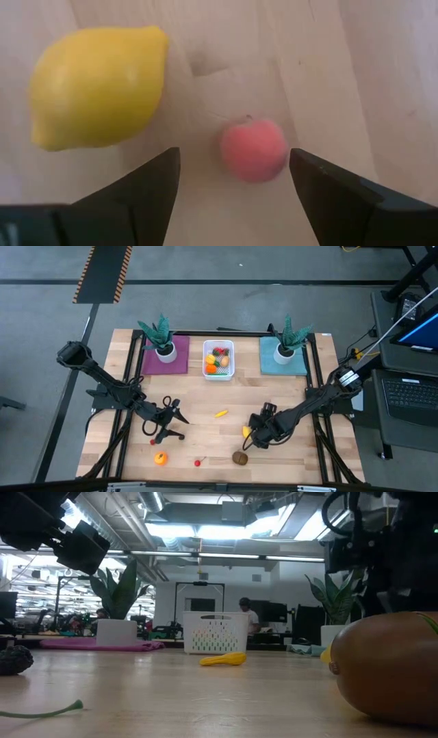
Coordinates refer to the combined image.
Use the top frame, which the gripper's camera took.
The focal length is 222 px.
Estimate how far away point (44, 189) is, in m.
0.11
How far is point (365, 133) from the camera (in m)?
0.14
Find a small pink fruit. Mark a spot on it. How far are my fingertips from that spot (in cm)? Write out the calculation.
Where the fingertips would meet: at (239, 159), depth ≈ 10.9 cm
Small pink fruit: at (252, 150), depth ≈ 10.9 cm
Forward = object depth - fingertip depth = 10.9 - 10.9 = 0.0 cm
Right of the fingertips ≈ 0.7 cm
Down from the fingertips ≈ -0.4 cm
Straight-line distance = sqrt(forward^2 + right^2 + down^2) = sqrt(0.0^2 + 0.7^2 + (-0.4)^2) = 0.8 cm
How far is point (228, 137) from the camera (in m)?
0.12
